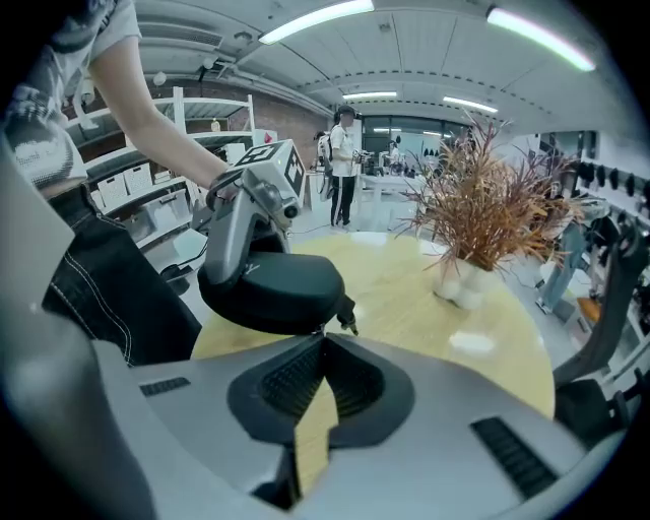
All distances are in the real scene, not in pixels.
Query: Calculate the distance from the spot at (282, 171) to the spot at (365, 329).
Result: 22.2 centimetres
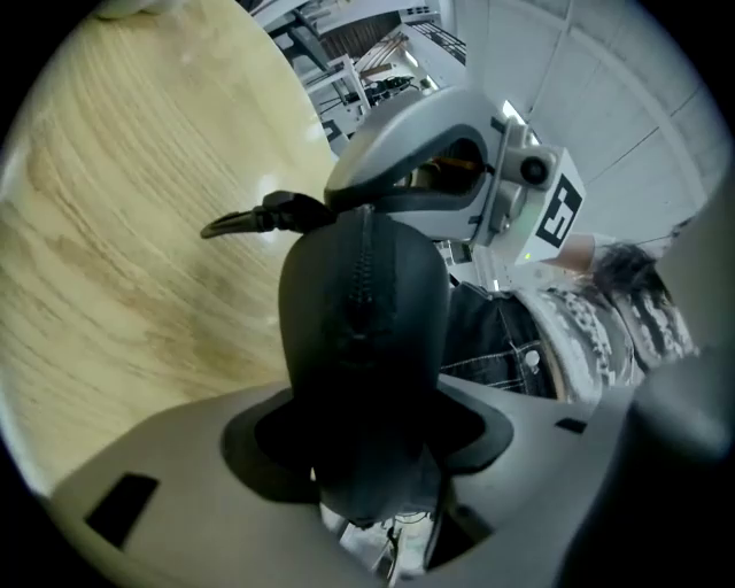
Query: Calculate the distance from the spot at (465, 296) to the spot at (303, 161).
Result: 28.4 centimetres
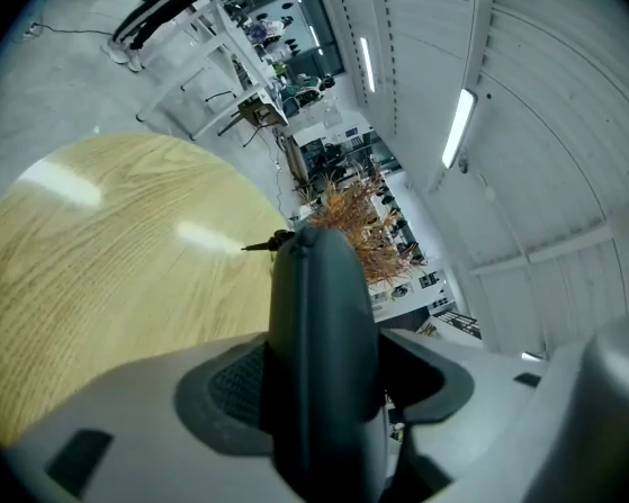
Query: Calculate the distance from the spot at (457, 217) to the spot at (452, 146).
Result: 157.7 centimetres
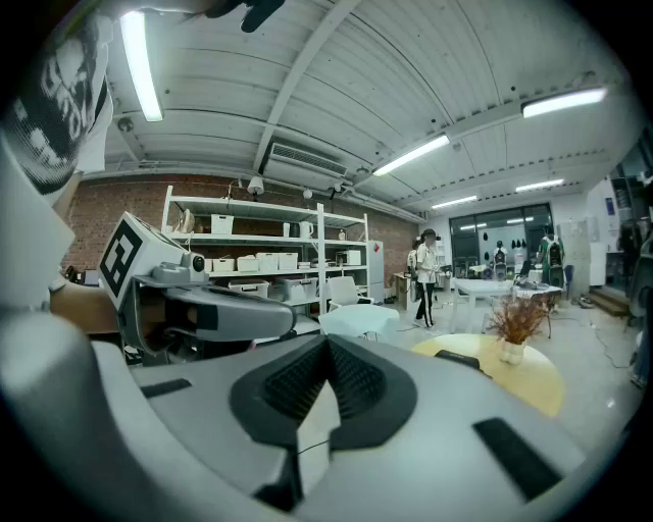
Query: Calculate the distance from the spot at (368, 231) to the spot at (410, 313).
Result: 211.0 centimetres
